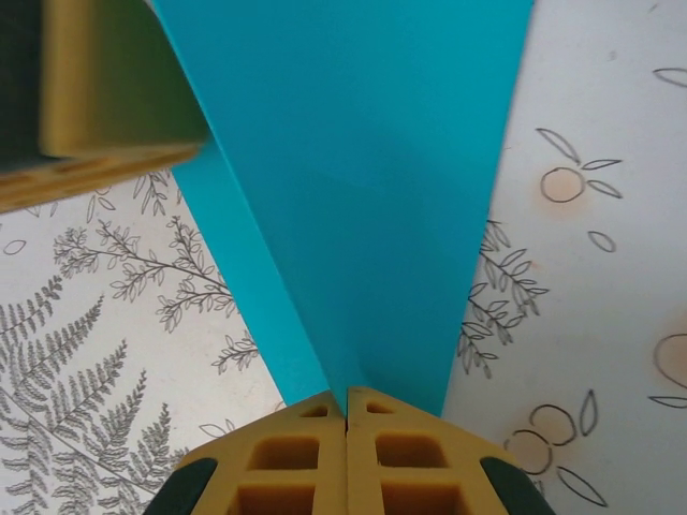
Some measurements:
Is the spot at (406, 93) at less than 2.3in from the camera?
No

I want to know how far the wedge at (365, 182) is from the camera. Measure in inches. A rough figure will do. Answer in a sentence.
It's about 4in away.

Report the depth value at the spot at (276, 416). Measure in inches. A rough figure will do. Tell me briefly.
About 3in.

Distance, the wedge at (365, 182) to the spot at (75, 254)? Measure in inches. A rough figure will do. Tell me briefly.
~4in

camera to the spot at (164, 394) distance pls
Measure in inches. A rough figure will do. Tell me briefly.
5in, roughly.

Taking depth into account, what's the distance between the spot at (60, 18) and the spot at (192, 335)? Measure in inches. A rough figure will do. Tell me briefly.
Approximately 3in.

How far do you reckon the spot at (276, 416) is from the spot at (164, 394)? Measure in inches. A rough figure will do. Tell me briefly.
Just about 3in.

